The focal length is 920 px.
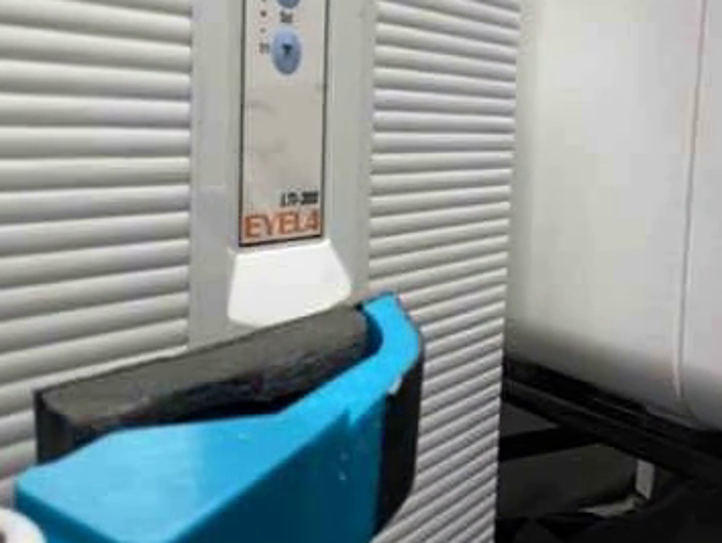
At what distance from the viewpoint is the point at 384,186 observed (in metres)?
0.323

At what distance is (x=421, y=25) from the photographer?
0.333m

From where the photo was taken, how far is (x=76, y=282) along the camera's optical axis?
0.215 m

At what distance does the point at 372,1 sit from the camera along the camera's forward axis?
0.986 ft

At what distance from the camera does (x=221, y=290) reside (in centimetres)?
25.8

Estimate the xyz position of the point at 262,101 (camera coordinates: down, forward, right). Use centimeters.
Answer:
(-5.0, 26.5, -2.9)

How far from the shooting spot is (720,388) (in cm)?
39.5

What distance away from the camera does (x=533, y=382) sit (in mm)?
507

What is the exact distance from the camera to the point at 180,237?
24.2 centimetres

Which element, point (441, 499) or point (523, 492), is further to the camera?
point (523, 492)

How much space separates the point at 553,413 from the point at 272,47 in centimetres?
30.0

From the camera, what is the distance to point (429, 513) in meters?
0.377

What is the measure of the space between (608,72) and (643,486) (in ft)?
1.577

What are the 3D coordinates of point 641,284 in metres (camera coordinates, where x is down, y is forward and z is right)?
(0.005, 0.420, 0.121)

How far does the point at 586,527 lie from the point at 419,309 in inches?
14.84

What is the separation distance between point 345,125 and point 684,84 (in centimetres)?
17.1

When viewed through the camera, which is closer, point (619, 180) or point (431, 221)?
point (431, 221)

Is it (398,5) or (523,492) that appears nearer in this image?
(398,5)

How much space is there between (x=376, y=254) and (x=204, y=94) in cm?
10.1

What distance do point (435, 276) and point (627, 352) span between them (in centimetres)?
11.6

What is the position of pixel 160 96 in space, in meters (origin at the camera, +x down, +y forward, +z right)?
(-0.045, 0.230, -0.051)

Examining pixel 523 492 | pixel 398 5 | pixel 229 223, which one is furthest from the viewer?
pixel 523 492

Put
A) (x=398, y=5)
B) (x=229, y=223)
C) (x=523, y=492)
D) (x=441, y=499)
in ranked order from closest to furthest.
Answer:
1. (x=229, y=223)
2. (x=398, y=5)
3. (x=441, y=499)
4. (x=523, y=492)
